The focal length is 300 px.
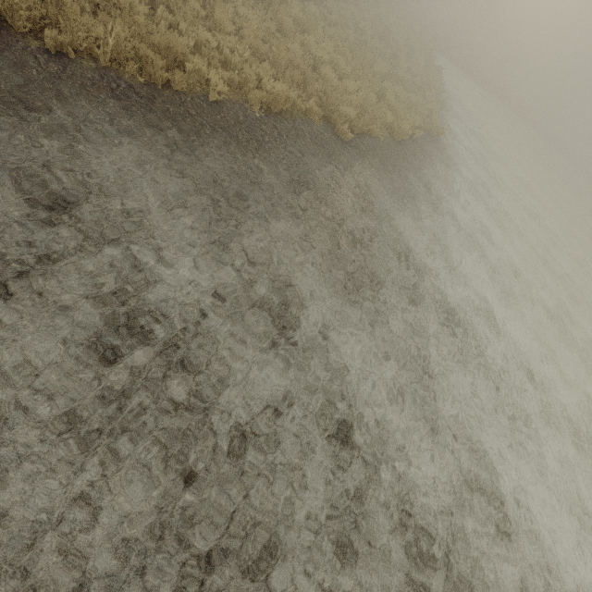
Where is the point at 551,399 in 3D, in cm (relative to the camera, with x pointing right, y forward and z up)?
(739, 855, -298)

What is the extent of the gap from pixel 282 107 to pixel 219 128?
2.26 metres

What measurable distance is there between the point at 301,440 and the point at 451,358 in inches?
178

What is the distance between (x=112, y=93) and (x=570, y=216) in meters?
35.0

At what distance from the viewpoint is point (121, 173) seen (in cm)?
460

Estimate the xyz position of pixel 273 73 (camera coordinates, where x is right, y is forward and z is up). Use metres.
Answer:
(-0.65, 8.45, 6.35)

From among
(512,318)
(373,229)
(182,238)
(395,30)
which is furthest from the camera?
(395,30)

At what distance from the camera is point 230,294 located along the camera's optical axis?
4.61 meters

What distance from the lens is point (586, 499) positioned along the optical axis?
23.2 ft

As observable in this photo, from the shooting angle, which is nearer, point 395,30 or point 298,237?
point 298,237

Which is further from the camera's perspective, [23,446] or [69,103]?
[69,103]

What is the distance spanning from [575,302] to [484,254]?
7843 mm

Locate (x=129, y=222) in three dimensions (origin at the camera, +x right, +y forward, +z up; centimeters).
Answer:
(-241, 430, 107)

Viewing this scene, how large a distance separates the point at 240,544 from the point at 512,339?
935 centimetres

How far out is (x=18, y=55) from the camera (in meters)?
4.59

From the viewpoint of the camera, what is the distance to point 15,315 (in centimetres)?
316

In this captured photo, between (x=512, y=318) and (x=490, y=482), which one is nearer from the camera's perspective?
(x=490, y=482)

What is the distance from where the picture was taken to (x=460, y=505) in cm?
502

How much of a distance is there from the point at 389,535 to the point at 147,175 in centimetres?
654

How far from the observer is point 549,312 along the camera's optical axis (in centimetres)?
1198

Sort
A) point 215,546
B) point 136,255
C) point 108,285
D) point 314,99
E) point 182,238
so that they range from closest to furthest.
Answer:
point 215,546 < point 108,285 < point 136,255 < point 182,238 < point 314,99

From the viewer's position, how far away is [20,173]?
12.6 feet

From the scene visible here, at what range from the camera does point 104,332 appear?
351 cm
